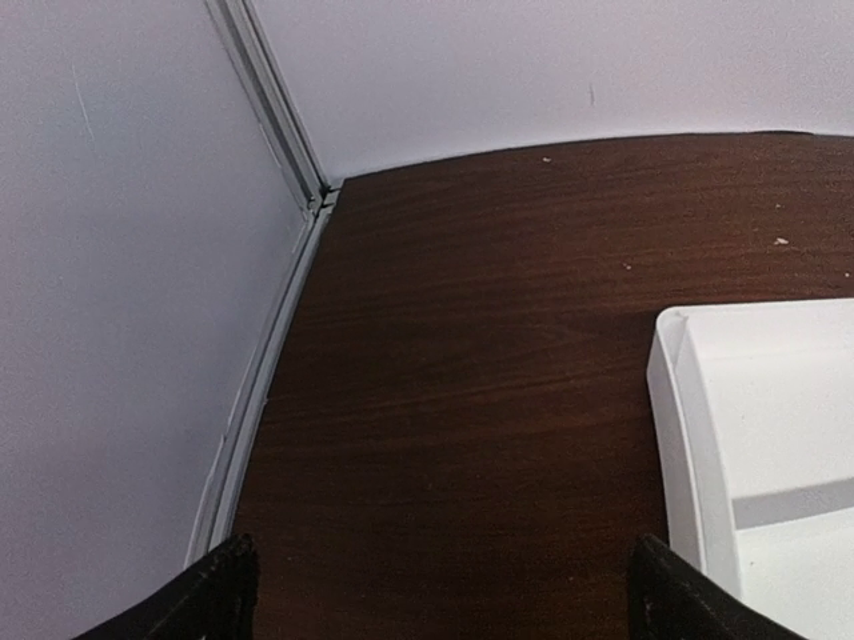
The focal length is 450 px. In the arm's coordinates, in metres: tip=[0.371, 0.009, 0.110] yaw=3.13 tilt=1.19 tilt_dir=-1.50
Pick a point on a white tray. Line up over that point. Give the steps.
White tray: at (751, 380)
Spot straight below the gripper: (493, 614)
Error right in the image ≈ 0.144 m
Error up in the image ≈ 0.091 m
Image right, in the arm's axes = (cos(yaw), sin(yaw)) = (cos(3.13), sin(3.13)) = (-1.000, 0.012)
Image up, in the arm's axes = (-sin(yaw), cos(yaw)) = (-0.012, -1.000)
Move = error right × image right + error up × image up = 0.144 × (-1.000, 0.012) + 0.091 × (-0.012, -1.000) = (-0.145, -0.089) m
New position = tip + move = (0.371, 0.009) + (-0.145, -0.089) = (0.226, -0.080) m
Distance to move = √((-0.145)² + (-0.089)²) = 0.170 m
Lined up before the move (within 0.02 m)? 0.170 ≥ 0.02, so no
